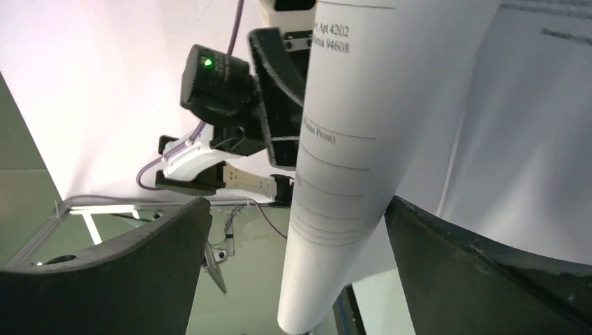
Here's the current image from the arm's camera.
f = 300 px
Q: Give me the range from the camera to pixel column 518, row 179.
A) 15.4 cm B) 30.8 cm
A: A
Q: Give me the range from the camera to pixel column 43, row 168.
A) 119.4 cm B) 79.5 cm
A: A
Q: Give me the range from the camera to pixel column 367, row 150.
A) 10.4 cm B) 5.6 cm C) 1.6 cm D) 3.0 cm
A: A
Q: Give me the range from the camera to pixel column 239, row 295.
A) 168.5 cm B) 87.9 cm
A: A
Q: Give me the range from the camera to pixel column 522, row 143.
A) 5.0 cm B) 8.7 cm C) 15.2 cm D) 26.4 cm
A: C
